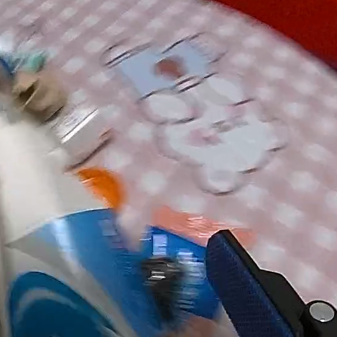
The camera sees the white carton at pixel [55, 242] at a depth of 98 mm.
Straight-line distance, point [28, 44] to point [212, 89]: 141 mm.
Point [212, 89] has a depth from the camera of 236 mm.
Point [174, 69] has a depth from the camera of 245 mm.
As far as I can tell, point [179, 114] is 224 mm from the camera.
Looking through the camera, point [331, 113] is about 230 mm away.
In camera coordinates, point [110, 48] has a depth of 255 mm.
The z-distance from the camera to point [28, 44] is 255 mm.
